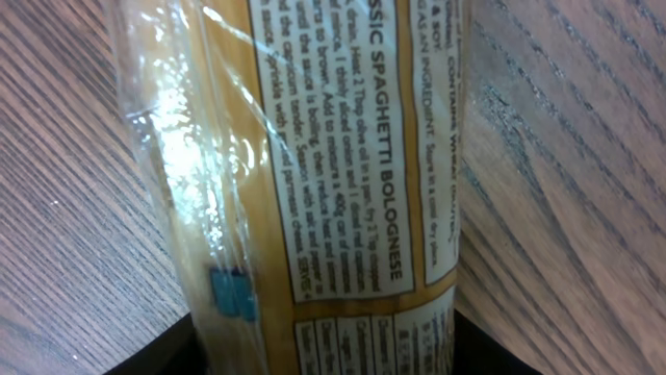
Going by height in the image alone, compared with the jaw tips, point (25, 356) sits lower.
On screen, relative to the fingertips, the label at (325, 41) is higher.
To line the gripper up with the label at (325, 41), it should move 0.0 cm left and 7.0 cm up.
